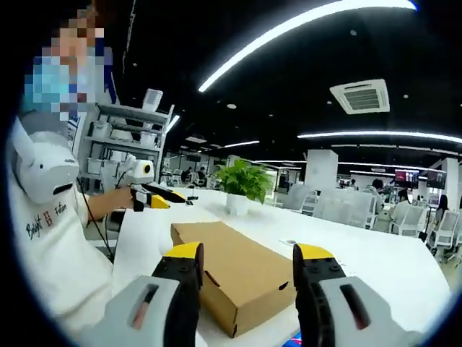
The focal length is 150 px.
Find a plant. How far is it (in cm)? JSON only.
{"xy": [242, 178], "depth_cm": 88.5}
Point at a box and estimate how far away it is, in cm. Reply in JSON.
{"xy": [247, 287], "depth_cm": 15.8}
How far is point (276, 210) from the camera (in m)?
1.246
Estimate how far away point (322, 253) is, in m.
0.082
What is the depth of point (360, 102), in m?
1.737
